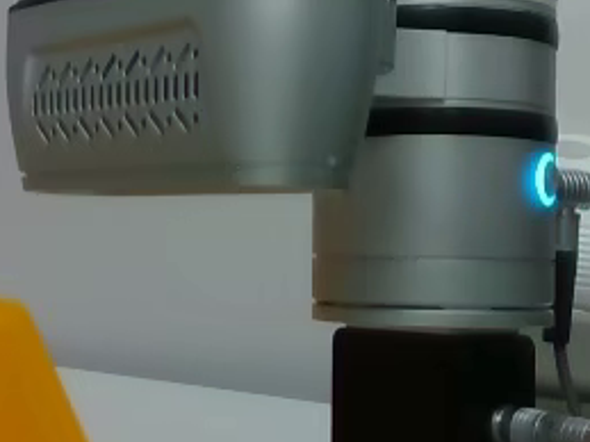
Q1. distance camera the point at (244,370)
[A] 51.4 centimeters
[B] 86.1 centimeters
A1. [B]

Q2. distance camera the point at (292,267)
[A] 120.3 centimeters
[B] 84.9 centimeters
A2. [B]

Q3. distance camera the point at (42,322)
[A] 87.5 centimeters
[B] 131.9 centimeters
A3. [A]

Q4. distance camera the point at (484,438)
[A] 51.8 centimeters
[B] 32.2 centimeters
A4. [B]

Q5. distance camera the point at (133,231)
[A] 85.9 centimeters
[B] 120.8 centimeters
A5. [A]

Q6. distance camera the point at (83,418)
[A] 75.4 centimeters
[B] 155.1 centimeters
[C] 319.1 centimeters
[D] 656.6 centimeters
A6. [A]

